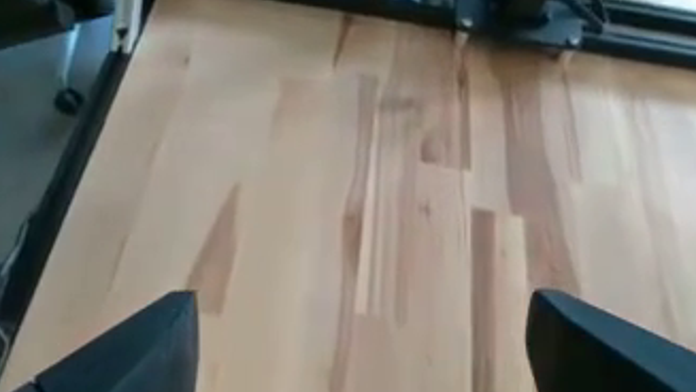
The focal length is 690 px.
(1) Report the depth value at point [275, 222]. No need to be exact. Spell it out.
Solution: fifty-four centimetres
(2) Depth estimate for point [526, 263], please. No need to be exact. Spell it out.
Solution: fifty-six centimetres
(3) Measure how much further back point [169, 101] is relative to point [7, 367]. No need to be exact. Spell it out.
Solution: sixteen centimetres
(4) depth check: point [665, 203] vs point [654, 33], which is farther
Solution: point [654, 33]
